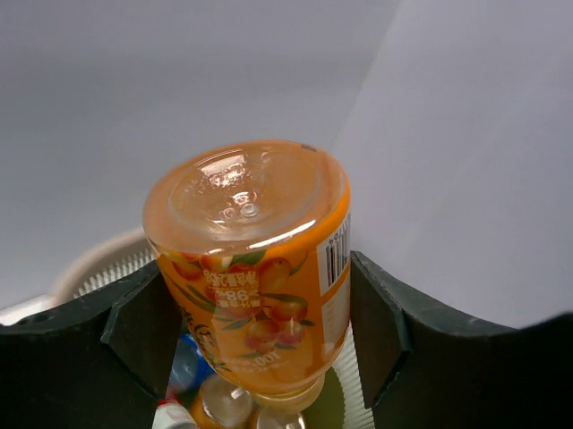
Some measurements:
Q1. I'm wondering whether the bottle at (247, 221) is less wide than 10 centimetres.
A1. yes

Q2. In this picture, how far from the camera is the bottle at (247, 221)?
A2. 10.2 centimetres

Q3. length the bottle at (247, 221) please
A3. 9.2 centimetres

